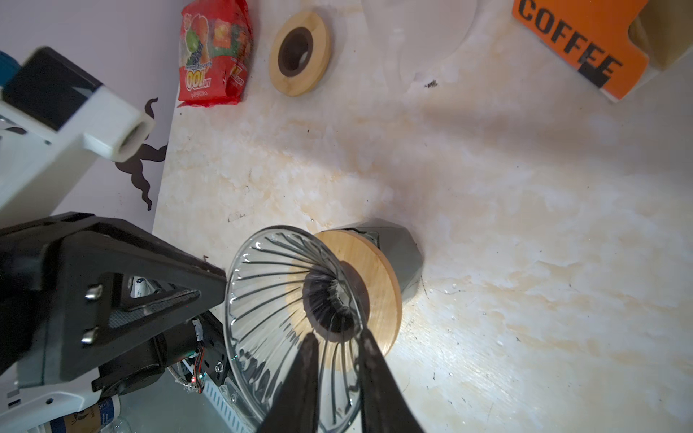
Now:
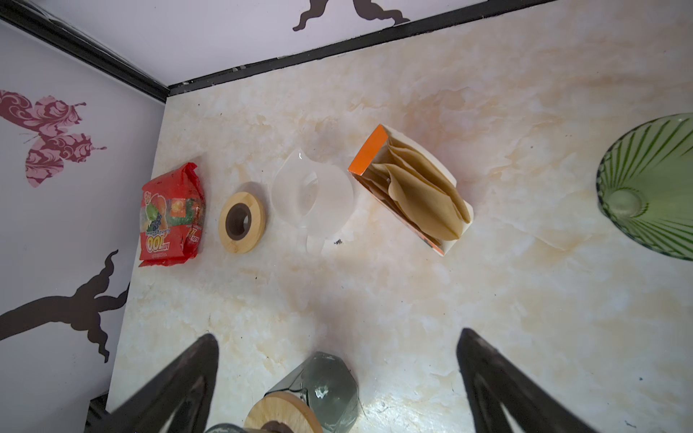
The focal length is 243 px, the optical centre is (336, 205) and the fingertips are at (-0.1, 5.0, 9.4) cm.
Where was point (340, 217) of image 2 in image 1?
[448, 41]
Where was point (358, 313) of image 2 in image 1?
[443, 178]
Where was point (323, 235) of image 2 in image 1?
[415, 69]
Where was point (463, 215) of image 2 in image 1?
out of view
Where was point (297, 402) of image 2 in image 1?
[368, 242]
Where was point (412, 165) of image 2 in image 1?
out of view
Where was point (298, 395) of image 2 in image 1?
[368, 236]
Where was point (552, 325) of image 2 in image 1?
out of view
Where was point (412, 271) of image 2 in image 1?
[547, 125]
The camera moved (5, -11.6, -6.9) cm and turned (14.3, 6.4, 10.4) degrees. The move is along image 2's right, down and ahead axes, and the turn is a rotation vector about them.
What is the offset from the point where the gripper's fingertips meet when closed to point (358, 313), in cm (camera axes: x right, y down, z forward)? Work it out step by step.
Match in image 1: (443, 178)
Lens distortion: small, but non-square pixels can throw off triangulation
Depth by eye ≈ 32.8 cm
Right of the camera ≈ 3.0 cm
Down from the camera ≈ 13.6 cm
From the fingertips = (right, down, depth) − fingertips = (3.0, 13.6, 32.8) − (-0.1, 5.0, 9.4) = (3.1, 8.6, 23.4) cm
Would closing now pinch that exact spot? no
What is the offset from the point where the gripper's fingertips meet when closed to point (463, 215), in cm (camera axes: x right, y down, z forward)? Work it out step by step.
Match in image 1: out of view, so can't triangulate
Depth by eye ≈ 26.3 cm
Right of the camera = (x − centre x) × depth / focal length = (463 − 336) × 26.3 / 243 = 13.7 cm
Down from the camera = (y − centre y) × depth / focal length = (215 − 205) × 26.3 / 243 = 1.1 cm
From the fingertips = (right, down, depth) − fingertips = (13.7, 1.1, 26.3) − (-0.1, 5.0, 9.4) = (13.8, -3.9, 16.9) cm
Would closing now pinch that exact spot? no
